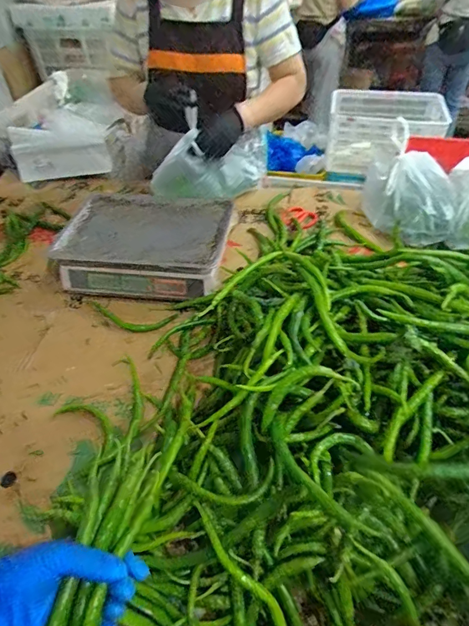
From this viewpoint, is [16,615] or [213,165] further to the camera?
[213,165]

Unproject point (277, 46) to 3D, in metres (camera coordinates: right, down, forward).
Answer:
(0.109, -0.675, 1.038)

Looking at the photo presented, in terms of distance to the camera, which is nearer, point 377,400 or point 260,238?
point 377,400

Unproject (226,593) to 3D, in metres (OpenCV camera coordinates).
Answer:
(-0.009, 0.310, 0.452)

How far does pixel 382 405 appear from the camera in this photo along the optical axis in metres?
0.507

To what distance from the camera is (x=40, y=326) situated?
78.7 centimetres

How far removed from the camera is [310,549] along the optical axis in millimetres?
435

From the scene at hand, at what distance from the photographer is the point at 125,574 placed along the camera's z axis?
358 mm

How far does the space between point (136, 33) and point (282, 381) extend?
43.57 inches

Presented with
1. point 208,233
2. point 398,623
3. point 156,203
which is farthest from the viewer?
point 156,203

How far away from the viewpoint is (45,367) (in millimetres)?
714

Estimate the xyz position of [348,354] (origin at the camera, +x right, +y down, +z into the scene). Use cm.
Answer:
(14.6, 5.3, 52.3)

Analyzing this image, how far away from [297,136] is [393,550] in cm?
271.0

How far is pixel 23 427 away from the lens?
0.630m

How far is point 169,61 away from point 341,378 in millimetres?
913

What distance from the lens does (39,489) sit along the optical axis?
569 mm

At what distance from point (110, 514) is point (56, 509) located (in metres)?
0.179

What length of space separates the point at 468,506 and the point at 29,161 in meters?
1.283

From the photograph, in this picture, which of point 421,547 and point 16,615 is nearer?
point 16,615

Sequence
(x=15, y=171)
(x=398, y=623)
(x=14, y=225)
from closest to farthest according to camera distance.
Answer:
(x=398, y=623), (x=14, y=225), (x=15, y=171)

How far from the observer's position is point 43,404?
655 mm

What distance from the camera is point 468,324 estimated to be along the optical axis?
0.509 m

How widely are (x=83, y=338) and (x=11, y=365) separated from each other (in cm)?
12.7
